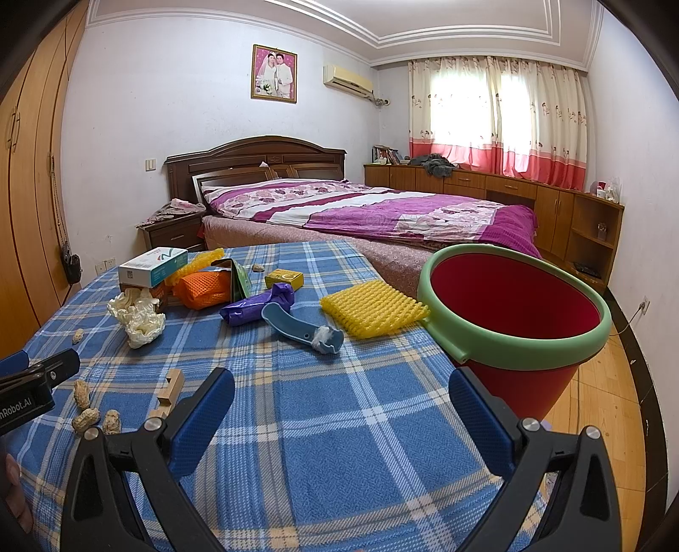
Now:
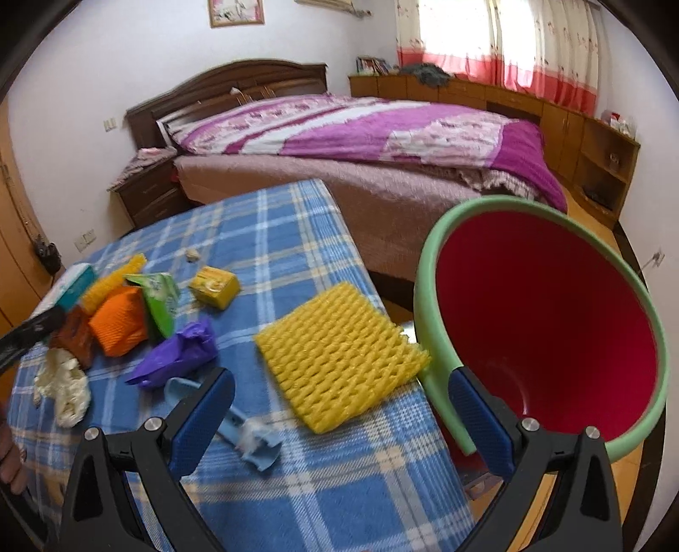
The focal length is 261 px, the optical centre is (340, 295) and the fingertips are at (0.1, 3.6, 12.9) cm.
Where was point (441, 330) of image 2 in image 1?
[437, 299]
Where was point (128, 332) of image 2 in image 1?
[214, 291]
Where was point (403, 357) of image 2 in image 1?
[412, 307]
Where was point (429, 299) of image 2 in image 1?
[428, 287]
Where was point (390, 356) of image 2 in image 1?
[405, 308]
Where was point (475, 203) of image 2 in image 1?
[458, 246]
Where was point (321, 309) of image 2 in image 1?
[359, 290]
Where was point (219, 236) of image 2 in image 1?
[278, 261]
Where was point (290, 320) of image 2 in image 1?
[340, 293]
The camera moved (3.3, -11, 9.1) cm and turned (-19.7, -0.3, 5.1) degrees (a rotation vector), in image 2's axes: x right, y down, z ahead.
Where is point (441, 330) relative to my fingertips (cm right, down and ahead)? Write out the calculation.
In image 1: (437, 299)
Lens distortion: small
With the camera's turn undone = (437, 299) rotated by (19.7, 0.3, -5.1) degrees = (440, 196)
Parallax in y = 196 − 330 = -134 px
Pixels from centre = 196 − 295 = -99 px
Depth = (focal length × move down − pixels from centre × move ahead) / parallax = (261 × (-11) − (-99) × 9.1) / (-134) = (-2871 − (-900.9)) / (-134) = -1970.1 / (-134) = 14.7 cm
Right of the camera ≈ 6.1 cm
Down from the camera ≈ 2.1 cm
From the fingertips = (right, down, depth) − fingertips = (6.1, 2.1, 14.7) − (0.1, 3.6, 12.9) = (6.0, -1.5, 1.8) cm
Between the fingers? no
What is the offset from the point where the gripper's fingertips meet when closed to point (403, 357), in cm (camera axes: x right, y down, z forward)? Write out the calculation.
In image 1: (412, 307)
Lens distortion: small
With the camera's turn undone = (412, 307) rotated by (19.7, 0.3, -5.1) degrees = (414, 208)
Parallax in y = 208 − 357 = -149 px
Pixels from centre = 208 − 295 = -87 px
Depth = (focal length × move down − pixels from centre × move ahead) / parallax = (261 × (-11) − (-87) × 9.1) / (-149) = (-2871 − (-791.7)) / (-149) = -2079.3 / (-149) = 14.0 cm
Right of the camera ≈ 3.5 cm
Down from the camera ≈ 3.5 cm
From the fingertips = (right, down, depth) − fingertips = (3.5, 3.5, 14.0) − (0.1, 3.6, 12.9) = (3.4, -0.1, 1.1) cm
Between the fingers? maybe
